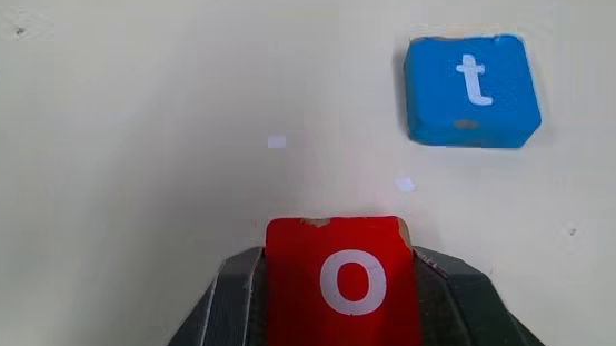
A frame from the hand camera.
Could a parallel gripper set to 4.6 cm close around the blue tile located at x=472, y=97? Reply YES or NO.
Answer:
YES
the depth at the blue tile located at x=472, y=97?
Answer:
Somewhere near 0.117 m.
